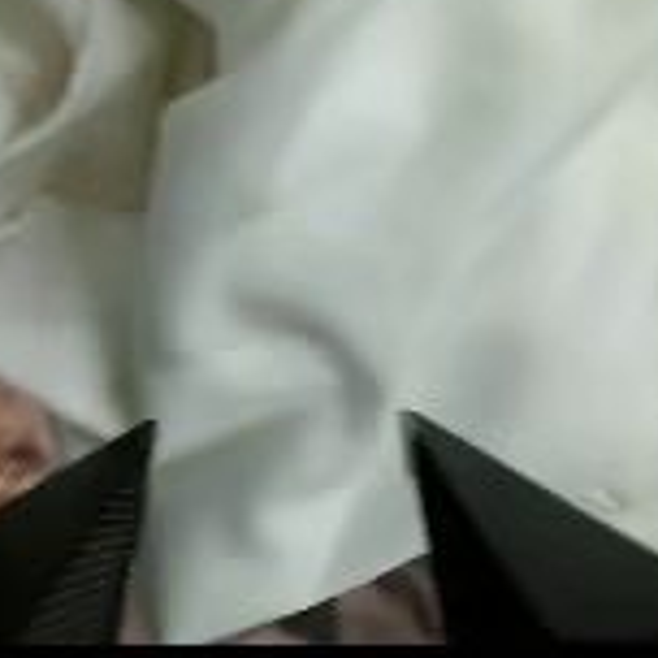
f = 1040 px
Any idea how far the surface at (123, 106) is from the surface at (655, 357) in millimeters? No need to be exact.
165
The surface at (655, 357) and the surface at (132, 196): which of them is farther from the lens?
surface at (655, 357)
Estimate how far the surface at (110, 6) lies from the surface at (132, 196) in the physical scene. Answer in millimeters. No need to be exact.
44
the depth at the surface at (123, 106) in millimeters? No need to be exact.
239
